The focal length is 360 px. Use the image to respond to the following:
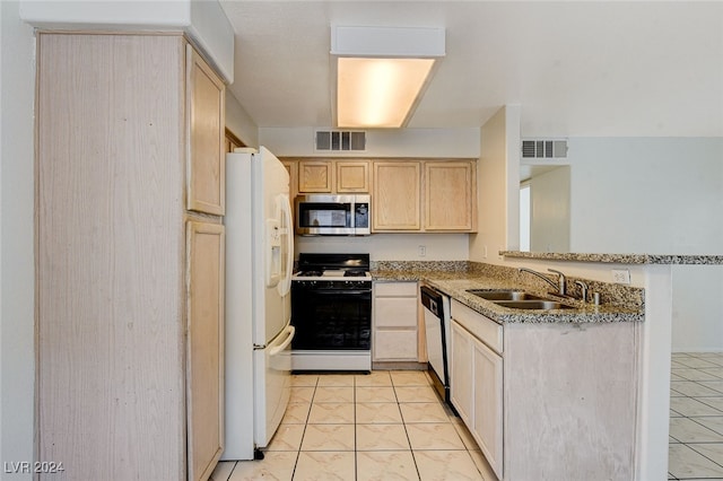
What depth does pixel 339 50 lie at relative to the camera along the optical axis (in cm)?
200

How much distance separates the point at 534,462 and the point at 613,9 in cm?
232

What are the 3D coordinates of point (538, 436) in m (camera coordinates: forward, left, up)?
(1.69, -0.84, -0.93)

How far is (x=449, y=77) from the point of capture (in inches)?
104

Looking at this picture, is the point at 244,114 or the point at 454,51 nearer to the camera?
the point at 454,51

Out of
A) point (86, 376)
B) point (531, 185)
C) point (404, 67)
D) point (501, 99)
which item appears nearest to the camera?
point (86, 376)

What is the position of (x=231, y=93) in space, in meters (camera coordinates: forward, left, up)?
(2.93, 1.07, 1.21)

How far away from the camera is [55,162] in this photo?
1500 mm

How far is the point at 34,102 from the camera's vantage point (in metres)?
1.49

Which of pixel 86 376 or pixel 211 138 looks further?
pixel 211 138

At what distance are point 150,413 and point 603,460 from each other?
6.80 ft

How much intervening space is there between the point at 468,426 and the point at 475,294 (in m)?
0.84

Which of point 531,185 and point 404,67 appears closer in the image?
point 404,67

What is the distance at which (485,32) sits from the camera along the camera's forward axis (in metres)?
2.06

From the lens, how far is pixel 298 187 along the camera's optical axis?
3.82 m

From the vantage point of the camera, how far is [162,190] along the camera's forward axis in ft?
5.04

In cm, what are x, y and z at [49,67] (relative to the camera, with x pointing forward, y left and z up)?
(150, 131, 73)

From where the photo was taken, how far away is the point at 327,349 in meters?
3.40

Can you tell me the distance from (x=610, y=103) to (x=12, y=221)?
4.12m

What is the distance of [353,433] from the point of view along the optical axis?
2357 mm

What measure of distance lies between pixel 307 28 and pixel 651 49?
214cm

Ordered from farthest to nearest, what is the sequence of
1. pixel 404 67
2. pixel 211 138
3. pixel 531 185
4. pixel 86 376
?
pixel 531 185
pixel 404 67
pixel 211 138
pixel 86 376

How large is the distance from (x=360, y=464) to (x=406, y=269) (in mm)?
2372
